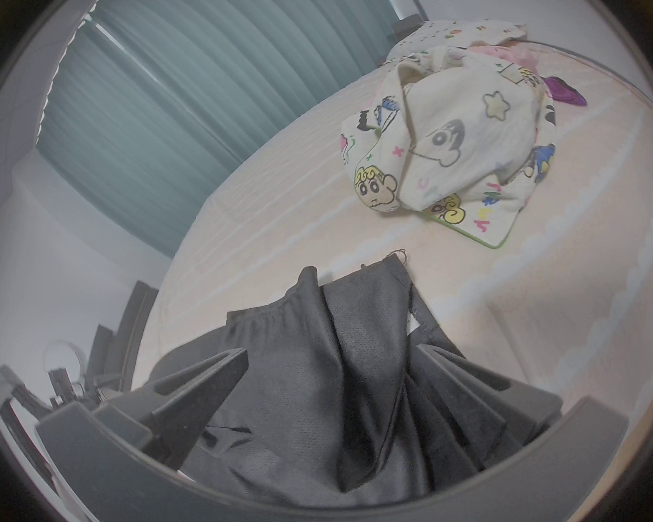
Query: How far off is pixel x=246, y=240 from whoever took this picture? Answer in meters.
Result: The camera is 0.322 m from pixel x=246, y=240.
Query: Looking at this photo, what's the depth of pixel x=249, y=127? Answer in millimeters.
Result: Maybe 1158 mm.
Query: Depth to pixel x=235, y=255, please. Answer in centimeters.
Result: I'd say 31.9 cm.
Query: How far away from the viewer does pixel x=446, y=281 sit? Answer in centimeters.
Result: I'd say 11.6 cm.
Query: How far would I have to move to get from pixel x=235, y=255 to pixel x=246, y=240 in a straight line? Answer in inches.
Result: Best guess: 1.4 in.
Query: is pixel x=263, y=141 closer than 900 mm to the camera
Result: no
